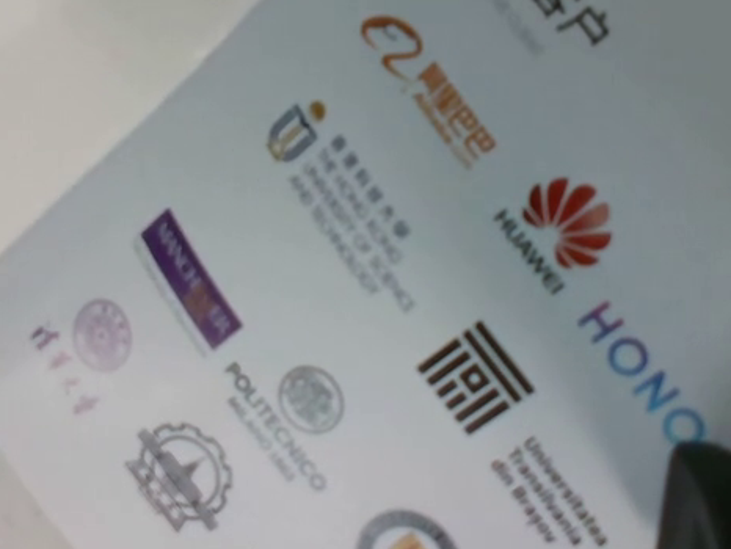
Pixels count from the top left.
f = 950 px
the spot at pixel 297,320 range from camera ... 5.6 in
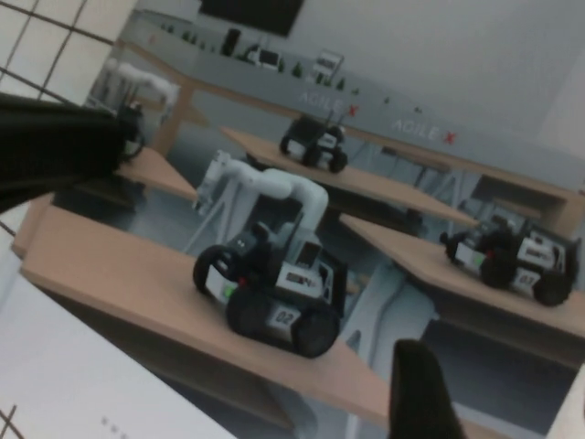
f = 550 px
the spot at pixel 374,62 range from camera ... 8.2 in
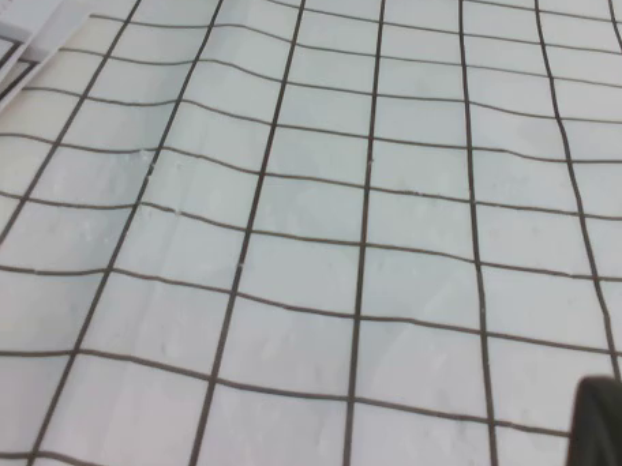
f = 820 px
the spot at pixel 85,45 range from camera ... 16.8 in
